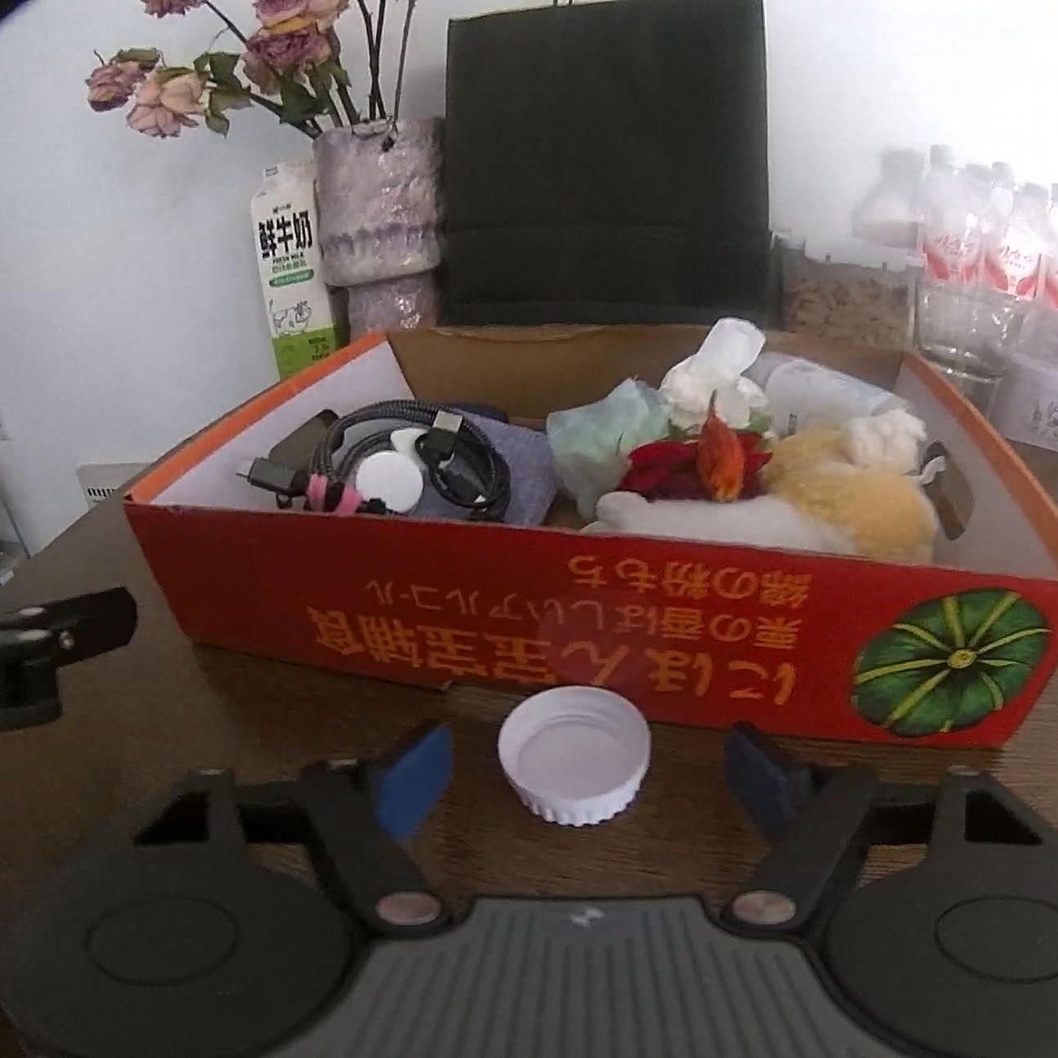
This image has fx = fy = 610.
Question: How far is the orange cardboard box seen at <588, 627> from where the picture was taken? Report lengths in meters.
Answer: 0.163 meters from the camera.

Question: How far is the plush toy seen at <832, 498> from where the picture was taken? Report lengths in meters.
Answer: 0.181 meters from the camera.

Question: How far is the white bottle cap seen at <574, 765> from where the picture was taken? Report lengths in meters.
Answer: 0.160 meters from the camera.

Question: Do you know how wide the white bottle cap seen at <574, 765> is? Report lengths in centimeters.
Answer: Approximately 4.1 centimeters.

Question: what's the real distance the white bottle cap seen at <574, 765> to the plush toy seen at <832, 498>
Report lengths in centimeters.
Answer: Best guess: 11.4 centimeters.

